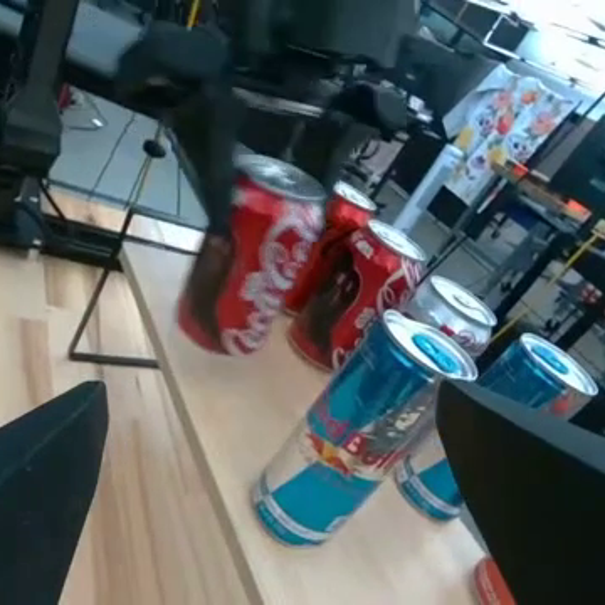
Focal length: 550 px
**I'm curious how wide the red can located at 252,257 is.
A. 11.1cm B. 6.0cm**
B

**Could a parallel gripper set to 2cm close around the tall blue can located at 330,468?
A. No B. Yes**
A

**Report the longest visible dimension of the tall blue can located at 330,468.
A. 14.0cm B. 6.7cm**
A

